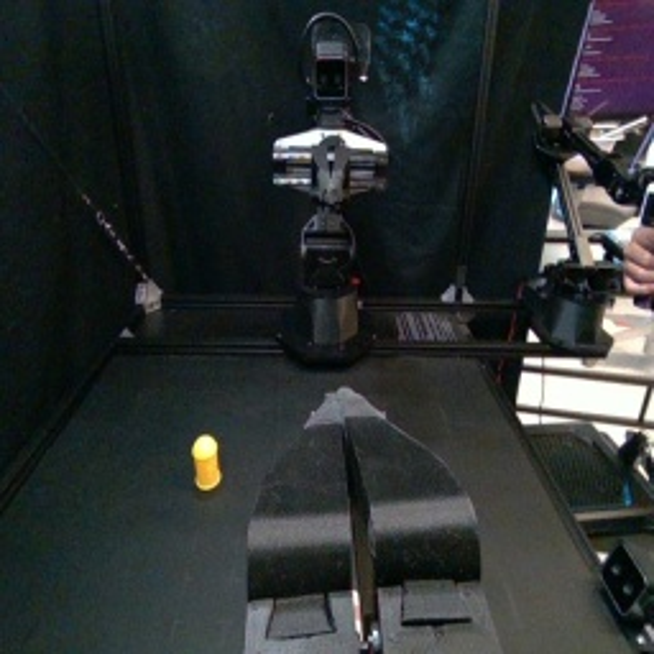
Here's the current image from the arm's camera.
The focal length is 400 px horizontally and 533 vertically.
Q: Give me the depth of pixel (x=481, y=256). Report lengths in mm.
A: 1041mm
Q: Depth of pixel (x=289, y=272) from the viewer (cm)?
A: 104cm
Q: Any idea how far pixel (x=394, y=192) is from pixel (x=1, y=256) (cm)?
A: 78cm
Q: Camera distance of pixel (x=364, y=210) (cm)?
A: 100cm
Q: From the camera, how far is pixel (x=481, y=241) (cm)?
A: 103cm
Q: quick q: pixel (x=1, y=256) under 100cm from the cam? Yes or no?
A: Yes
